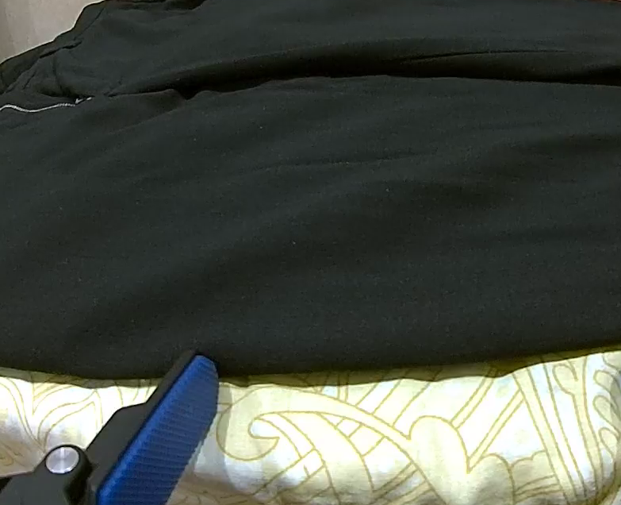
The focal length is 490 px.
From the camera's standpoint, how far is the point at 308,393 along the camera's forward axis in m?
0.12

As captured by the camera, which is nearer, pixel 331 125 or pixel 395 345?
pixel 395 345

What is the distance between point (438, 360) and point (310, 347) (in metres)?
0.03

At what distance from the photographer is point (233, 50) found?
27.9 centimetres

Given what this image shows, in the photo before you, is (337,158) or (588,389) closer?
(588,389)

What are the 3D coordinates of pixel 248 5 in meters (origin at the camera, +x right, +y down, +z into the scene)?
(-0.064, -0.214, 0.393)

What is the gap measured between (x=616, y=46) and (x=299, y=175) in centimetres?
20.0

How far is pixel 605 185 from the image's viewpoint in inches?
5.74

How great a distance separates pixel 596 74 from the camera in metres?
0.22

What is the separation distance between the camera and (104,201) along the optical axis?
0.18m

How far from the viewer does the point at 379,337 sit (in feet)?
0.38

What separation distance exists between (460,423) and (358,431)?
2.3 centimetres

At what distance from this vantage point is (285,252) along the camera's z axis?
142mm

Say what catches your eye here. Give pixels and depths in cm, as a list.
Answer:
- yellow patterned cover (425, 466): 9.8 cm

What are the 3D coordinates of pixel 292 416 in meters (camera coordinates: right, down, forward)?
(-0.005, 0.038, 0.111)

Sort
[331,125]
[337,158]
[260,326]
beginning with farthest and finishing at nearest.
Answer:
[331,125] → [337,158] → [260,326]

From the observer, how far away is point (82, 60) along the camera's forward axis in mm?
347

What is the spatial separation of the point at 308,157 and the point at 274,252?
0.06 m
